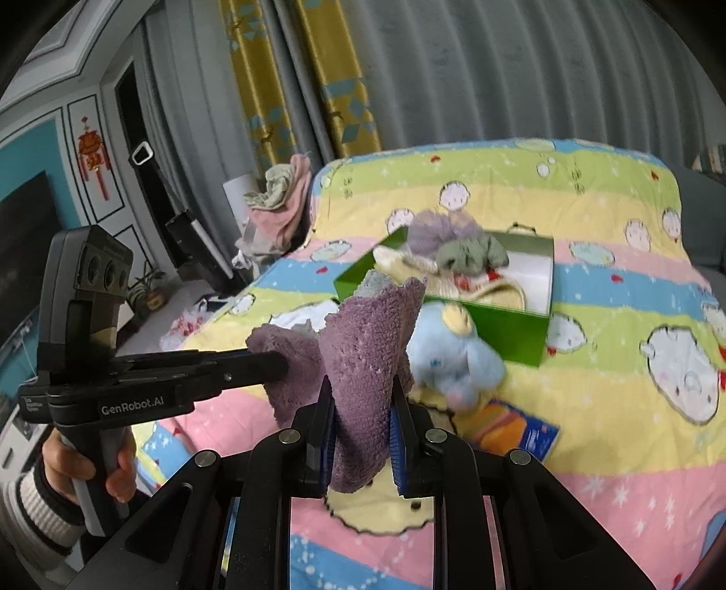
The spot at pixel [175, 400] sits 9.7 centimetres from the camera.
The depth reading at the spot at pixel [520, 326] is 23.9 centimetres.
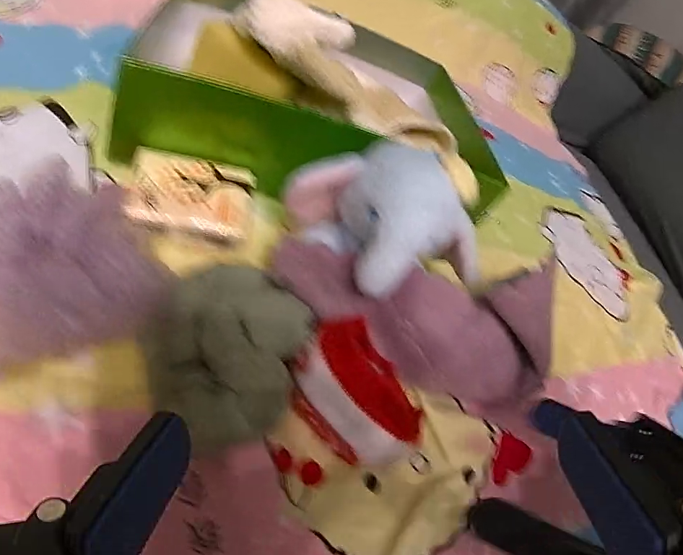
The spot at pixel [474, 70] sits 63.8 centimetres from the camera.
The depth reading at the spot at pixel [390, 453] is 18.1 centimetres.
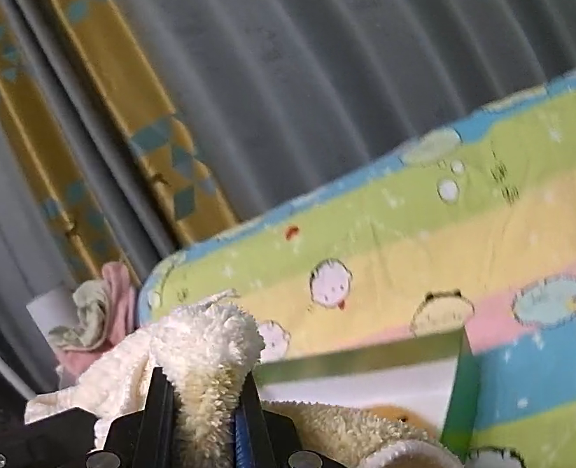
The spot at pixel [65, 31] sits 108.4 centimetres from the camera.
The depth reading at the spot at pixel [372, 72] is 98.4 centimetres.
